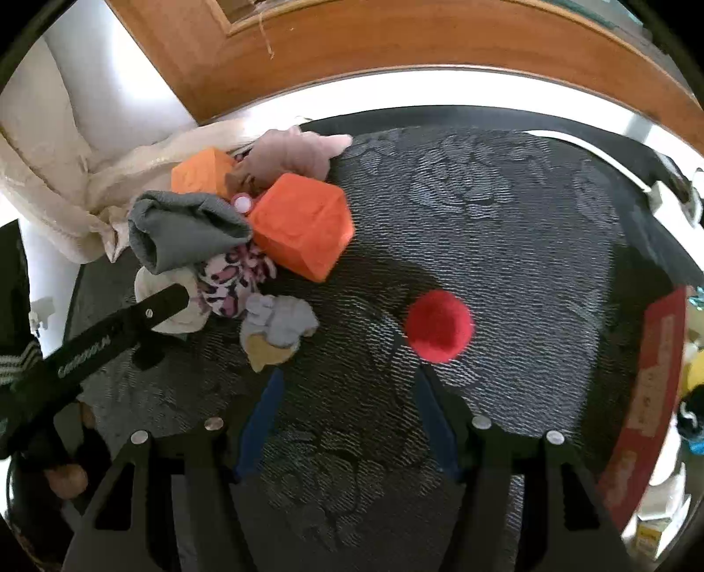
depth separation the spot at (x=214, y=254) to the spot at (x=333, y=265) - 4.4 centimetres
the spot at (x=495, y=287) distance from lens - 16.7 centimetres
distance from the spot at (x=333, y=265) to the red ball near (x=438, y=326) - 9.5 centimetres
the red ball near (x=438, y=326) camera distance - 14.0 centimetres
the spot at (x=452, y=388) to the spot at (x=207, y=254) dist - 17.7 centimetres
